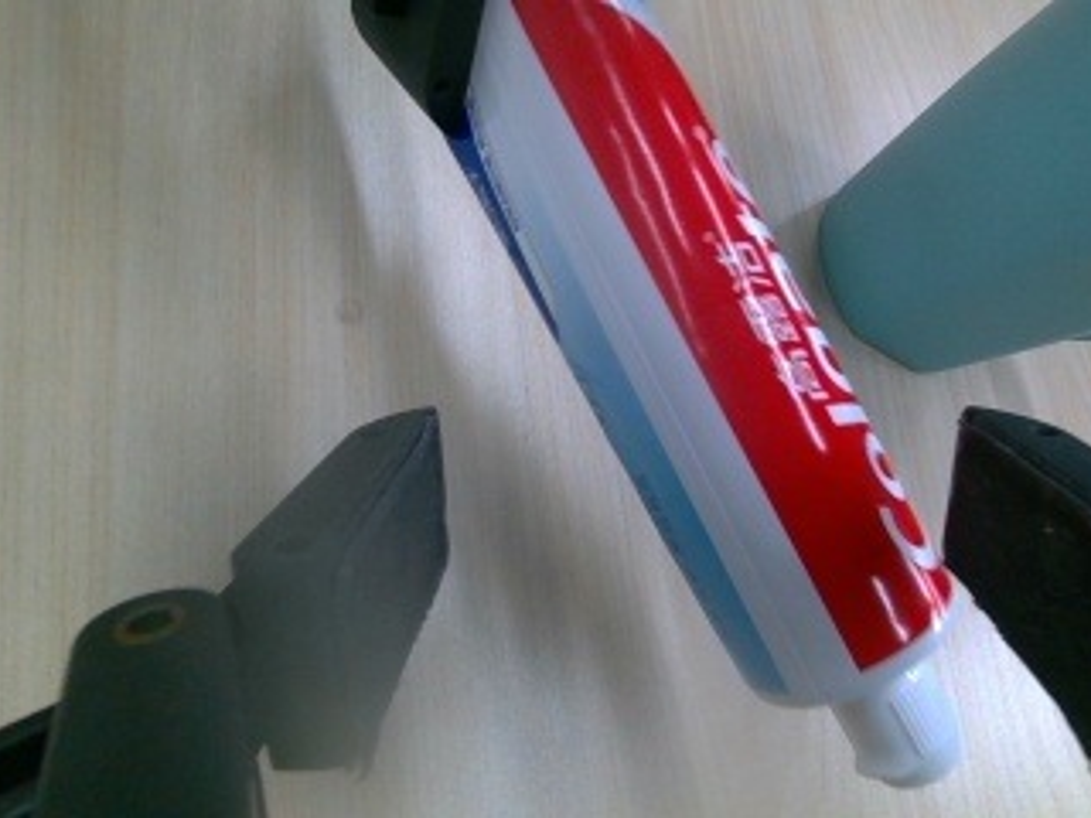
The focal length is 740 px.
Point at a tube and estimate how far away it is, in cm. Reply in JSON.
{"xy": [588, 148], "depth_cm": 10.4}
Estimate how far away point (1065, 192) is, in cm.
16.7
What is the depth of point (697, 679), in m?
0.18
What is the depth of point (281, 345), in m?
0.15
